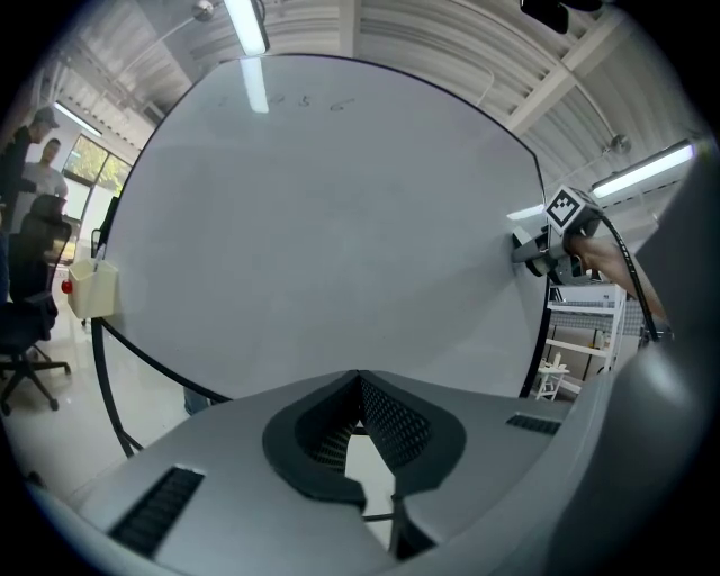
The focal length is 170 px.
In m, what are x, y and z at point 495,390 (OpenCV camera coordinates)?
(0.321, 0.244, 0.298)

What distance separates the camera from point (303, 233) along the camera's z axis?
9.40 inches

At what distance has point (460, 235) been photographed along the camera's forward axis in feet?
0.92

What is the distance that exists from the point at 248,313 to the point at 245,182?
21.4 cm

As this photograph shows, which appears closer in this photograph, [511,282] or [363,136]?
[363,136]

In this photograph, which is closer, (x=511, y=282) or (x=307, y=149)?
(x=307, y=149)

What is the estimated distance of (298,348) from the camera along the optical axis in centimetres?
23.6

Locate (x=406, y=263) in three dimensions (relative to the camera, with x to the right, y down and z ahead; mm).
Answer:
(76, -38, 263)

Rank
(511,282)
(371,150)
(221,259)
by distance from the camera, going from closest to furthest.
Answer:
(221,259), (371,150), (511,282)

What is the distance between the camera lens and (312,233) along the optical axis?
0.24 meters

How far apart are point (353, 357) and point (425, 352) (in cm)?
12.3

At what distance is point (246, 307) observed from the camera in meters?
0.23

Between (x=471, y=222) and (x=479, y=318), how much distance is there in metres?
0.19

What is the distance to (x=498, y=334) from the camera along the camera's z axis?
0.972 feet

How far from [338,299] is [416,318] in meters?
0.13

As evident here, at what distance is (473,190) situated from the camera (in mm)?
291

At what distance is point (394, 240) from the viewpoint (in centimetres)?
26.0

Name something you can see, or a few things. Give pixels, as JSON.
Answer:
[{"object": "tube light", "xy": [245, 25]}, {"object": "dark office chair", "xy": [27, 325]}]
